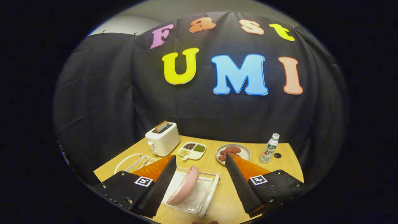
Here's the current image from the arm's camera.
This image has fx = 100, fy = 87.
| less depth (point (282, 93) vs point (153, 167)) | Point (153, 167). |
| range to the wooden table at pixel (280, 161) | 37 centimeters. |
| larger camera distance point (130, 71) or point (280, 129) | Point (130, 71). |
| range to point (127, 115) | 82 centimeters. |
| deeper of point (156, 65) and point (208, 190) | Point (156, 65). |
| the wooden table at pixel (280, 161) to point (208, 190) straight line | 41 centimeters. |
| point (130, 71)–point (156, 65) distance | 38 centimeters. |
